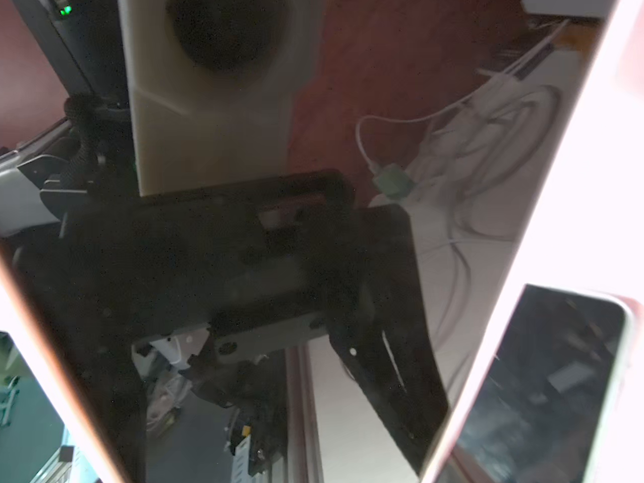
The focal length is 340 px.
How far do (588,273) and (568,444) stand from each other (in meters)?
0.102

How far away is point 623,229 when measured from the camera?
0.788 feet

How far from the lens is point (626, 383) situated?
209mm

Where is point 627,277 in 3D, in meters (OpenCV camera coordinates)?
(0.186, 0.022, 0.228)

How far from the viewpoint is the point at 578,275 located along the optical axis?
0.803ft

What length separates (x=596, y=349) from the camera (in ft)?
0.702

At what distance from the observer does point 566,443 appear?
0.670 ft

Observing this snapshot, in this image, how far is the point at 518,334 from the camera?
0.793ft

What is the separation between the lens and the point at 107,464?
66 millimetres

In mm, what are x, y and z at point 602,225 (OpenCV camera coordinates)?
(186, -9, 248)

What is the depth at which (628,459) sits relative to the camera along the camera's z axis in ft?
0.643

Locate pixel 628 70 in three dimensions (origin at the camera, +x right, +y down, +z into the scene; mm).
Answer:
(222, -115, 278)

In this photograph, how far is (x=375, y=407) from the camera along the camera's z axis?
3.66 inches
